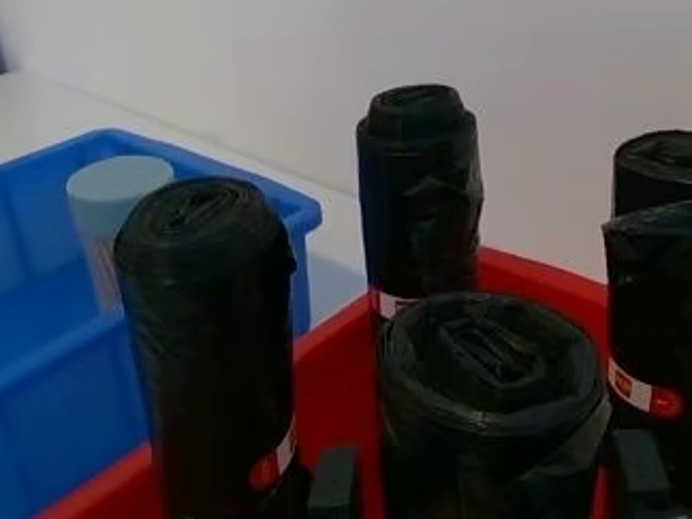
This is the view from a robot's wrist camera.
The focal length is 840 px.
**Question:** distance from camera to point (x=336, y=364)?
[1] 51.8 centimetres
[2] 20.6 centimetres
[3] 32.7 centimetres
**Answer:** [3]

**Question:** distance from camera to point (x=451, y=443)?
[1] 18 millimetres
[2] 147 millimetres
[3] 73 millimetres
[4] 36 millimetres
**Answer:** [2]

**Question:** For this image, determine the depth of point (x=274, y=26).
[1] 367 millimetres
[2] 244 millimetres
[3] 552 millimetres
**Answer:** [3]

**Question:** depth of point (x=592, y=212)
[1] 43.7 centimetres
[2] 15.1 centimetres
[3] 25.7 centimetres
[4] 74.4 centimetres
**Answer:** [1]

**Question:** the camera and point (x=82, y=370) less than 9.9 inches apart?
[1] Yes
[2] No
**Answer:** [2]

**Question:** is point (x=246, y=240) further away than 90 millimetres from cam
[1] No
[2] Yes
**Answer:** [2]

